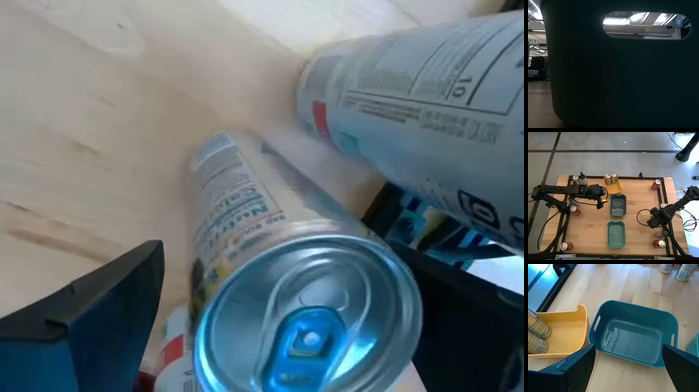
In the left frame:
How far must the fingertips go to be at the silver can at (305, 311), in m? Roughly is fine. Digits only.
0.03

